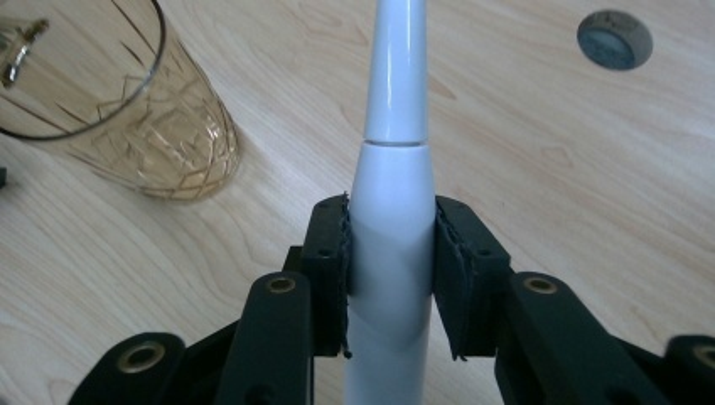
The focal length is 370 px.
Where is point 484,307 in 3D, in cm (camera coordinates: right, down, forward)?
(2.6, 2.1, 7.4)

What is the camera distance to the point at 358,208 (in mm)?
89

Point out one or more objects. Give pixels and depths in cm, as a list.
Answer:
- small round grey cap [616,37]: 25.0 cm

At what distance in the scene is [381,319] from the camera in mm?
92

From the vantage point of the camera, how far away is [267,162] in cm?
23.2

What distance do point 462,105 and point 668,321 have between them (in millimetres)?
169

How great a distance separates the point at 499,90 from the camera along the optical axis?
241 mm

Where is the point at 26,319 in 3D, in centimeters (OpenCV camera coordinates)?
(-19.0, 6.8, 21.0)

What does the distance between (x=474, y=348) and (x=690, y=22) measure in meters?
0.309

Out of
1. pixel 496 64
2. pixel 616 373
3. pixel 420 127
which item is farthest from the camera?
pixel 496 64

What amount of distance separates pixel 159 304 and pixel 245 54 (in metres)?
0.171

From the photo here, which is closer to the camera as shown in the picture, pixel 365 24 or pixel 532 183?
pixel 532 183

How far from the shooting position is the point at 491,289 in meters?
0.073

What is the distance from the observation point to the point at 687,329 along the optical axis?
0.199 metres

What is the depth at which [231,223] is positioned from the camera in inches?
8.74

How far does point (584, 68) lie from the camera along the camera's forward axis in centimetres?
24.4

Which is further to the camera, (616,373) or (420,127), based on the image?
(420,127)

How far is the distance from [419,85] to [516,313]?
5.2cm
